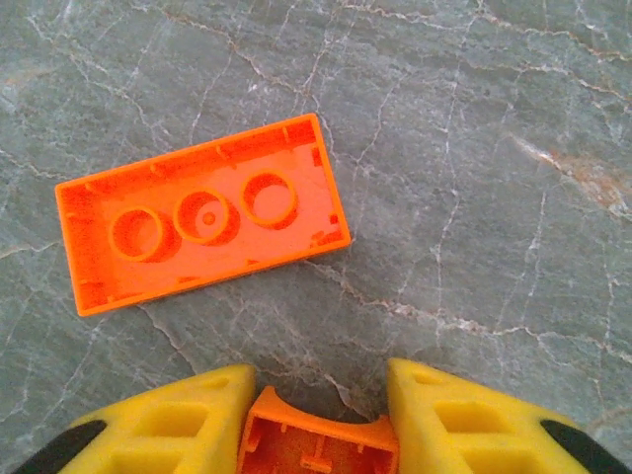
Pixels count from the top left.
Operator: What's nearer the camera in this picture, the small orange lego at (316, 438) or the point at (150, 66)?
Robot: The small orange lego at (316, 438) sits closer.
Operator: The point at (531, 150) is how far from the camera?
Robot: Maybe 10.0 centimetres.
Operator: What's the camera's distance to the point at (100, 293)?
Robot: Looks like 9.1 centimetres.
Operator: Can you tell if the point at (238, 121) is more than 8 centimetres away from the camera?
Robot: Yep.
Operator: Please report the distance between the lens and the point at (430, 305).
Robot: It's about 9.7 centimetres away.
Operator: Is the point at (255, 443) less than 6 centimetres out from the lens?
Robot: Nope.
